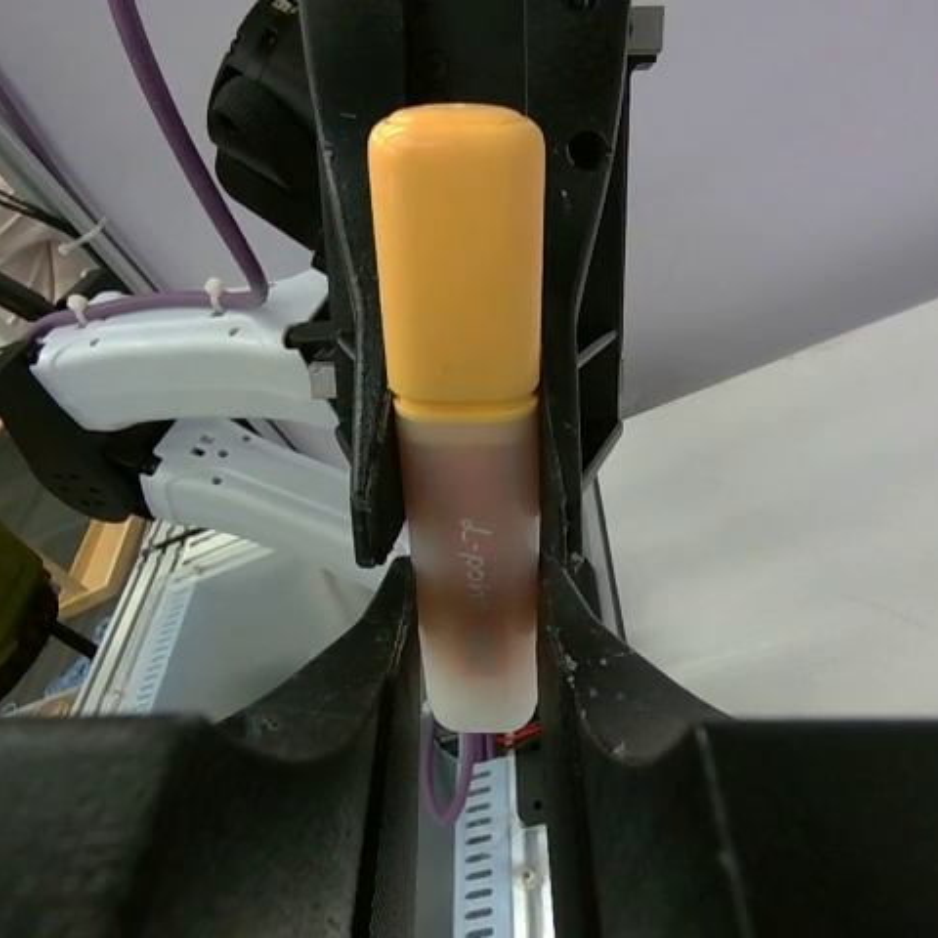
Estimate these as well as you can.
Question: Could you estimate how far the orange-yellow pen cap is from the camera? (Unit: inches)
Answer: 3.7 inches

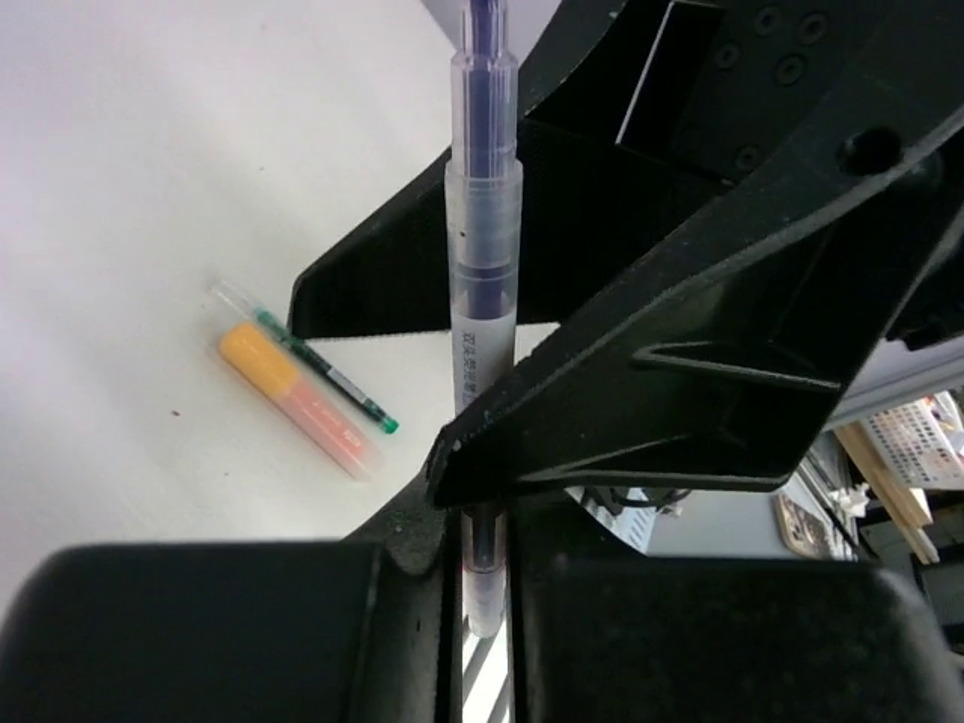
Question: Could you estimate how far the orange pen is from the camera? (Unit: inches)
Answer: 12.9 inches

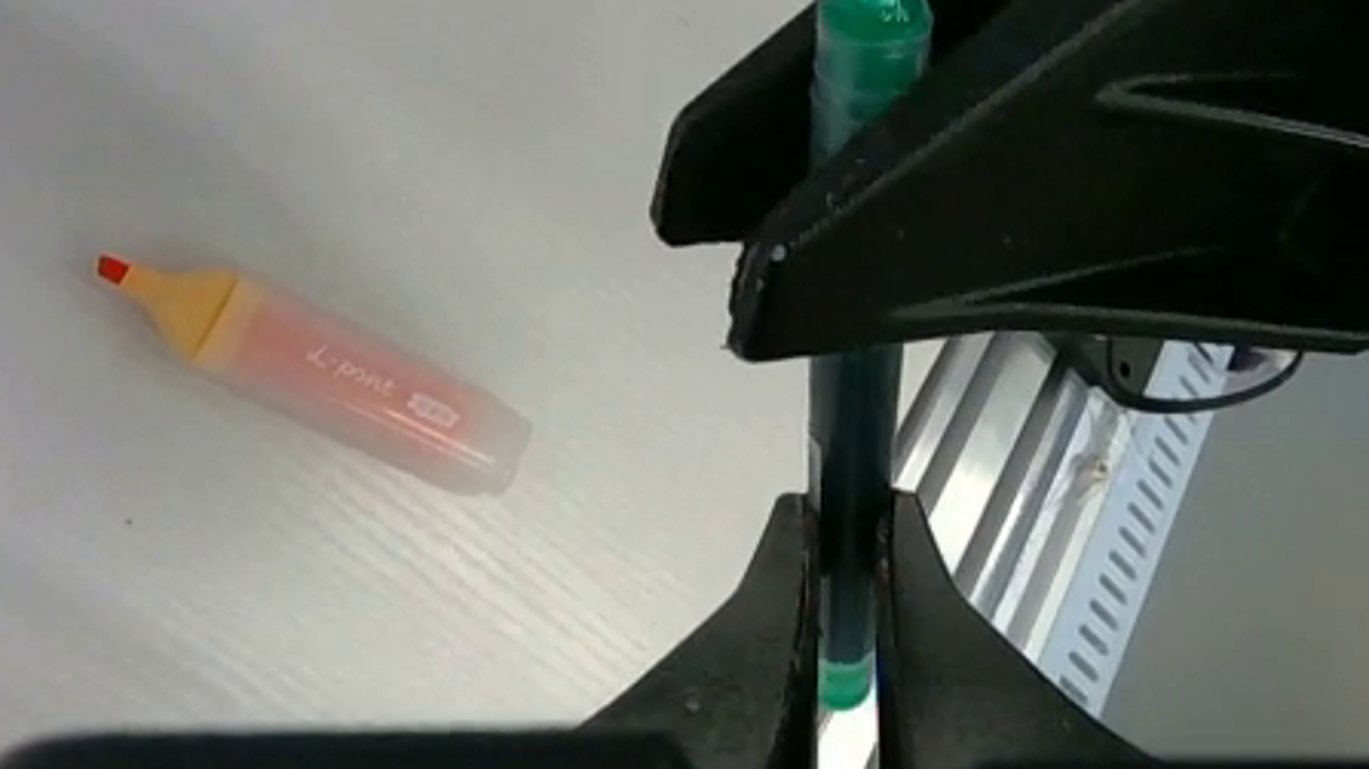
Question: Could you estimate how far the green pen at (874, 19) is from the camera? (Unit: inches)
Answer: 3.8 inches

